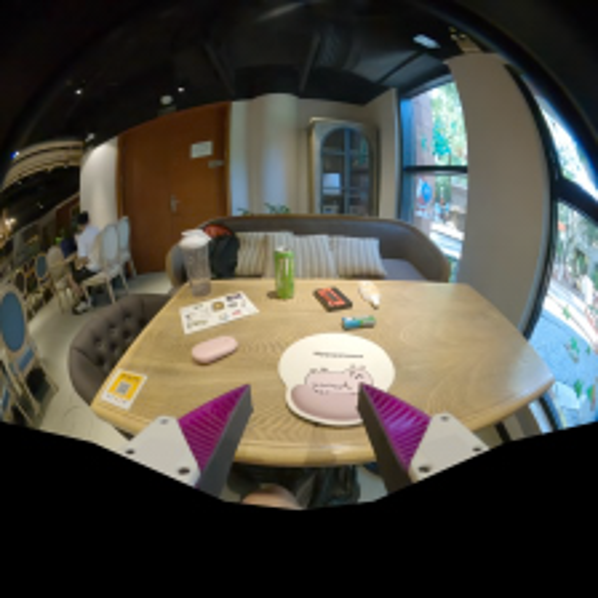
(1) camera to point column 153, row 401 longer than camera to point column 324, row 209?
Solution: no
(2) Work out how far point column 327, row 375 is from the camera's viewpoint. I need it in centimetres.
Solution: roughly 42.5 centimetres
(3) Give me the depth of point column 479, row 284. I need it in centimetres.
Solution: roughly 115.0 centimetres
(4) Point column 305, row 356 is less than 80 centimetres from camera, true?
Solution: yes
(5) Which is the far one, point column 188, row 407 or point column 121, row 327?
Solution: point column 121, row 327
